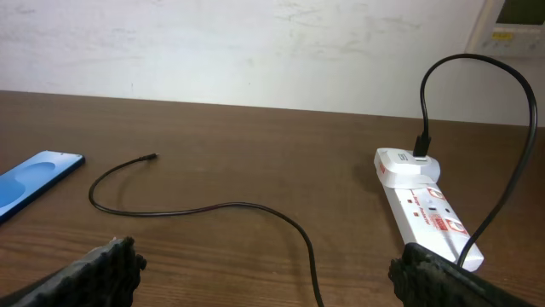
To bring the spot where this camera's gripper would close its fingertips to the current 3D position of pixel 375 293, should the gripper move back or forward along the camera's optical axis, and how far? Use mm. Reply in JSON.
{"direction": "forward", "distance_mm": 160}

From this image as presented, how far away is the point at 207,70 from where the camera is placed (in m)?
0.585

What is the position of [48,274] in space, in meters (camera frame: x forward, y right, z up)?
(0.258, -0.208, -0.114)

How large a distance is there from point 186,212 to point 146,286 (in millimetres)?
97

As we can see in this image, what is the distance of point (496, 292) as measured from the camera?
0.196ft

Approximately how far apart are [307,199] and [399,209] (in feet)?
0.363

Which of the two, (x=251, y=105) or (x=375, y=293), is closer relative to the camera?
(x=375, y=293)

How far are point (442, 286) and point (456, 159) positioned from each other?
484mm

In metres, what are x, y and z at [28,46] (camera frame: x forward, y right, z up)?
(0.585, -0.516, 0.227)

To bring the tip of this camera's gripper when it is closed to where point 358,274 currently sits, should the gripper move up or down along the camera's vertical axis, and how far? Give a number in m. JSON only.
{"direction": "down", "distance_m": 0.085}

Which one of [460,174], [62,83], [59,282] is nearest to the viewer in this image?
[59,282]

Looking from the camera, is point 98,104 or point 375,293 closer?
point 375,293

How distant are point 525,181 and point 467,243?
0.267m

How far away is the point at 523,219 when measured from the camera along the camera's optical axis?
0.347 m

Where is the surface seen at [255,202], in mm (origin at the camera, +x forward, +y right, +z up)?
(354, -18, -63)

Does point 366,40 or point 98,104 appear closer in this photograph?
point 366,40

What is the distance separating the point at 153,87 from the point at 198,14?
0.191 meters

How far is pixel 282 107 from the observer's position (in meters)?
0.617

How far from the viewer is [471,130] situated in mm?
568

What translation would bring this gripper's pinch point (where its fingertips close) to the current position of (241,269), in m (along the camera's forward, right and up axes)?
(0.176, -0.028, -0.080)

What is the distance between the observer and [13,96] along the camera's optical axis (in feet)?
2.020

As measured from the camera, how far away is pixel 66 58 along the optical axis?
0.592 metres

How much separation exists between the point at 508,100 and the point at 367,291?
0.571 metres

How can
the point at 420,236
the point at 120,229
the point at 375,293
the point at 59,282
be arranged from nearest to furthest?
1. the point at 59,282
2. the point at 375,293
3. the point at 420,236
4. the point at 120,229

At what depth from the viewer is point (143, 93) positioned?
622 millimetres

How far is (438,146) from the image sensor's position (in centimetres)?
50.4

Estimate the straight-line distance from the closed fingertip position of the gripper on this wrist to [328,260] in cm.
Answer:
21.2
